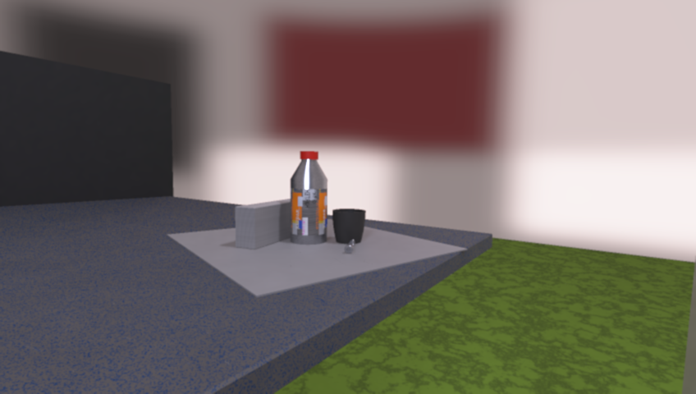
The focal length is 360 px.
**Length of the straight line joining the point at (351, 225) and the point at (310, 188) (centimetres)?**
around 8.6 centimetres

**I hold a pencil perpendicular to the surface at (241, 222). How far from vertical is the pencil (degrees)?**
around 90°

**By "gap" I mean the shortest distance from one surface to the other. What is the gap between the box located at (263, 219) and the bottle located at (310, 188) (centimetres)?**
around 0.9 centimetres

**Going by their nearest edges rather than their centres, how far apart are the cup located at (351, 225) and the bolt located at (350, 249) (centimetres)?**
around 1.2 centimetres

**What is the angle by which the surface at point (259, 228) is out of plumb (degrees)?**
around 0°

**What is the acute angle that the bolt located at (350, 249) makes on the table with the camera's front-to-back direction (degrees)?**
around 7°

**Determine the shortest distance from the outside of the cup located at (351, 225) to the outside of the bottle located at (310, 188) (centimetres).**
around 0.8 centimetres

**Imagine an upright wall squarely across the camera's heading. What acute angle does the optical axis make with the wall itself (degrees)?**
around 85°

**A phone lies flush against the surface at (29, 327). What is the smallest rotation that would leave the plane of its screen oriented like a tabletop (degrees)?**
around 0°

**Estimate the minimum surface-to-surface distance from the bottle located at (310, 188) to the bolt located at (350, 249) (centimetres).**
around 4.7 centimetres

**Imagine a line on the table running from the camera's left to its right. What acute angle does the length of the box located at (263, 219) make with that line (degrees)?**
around 68°

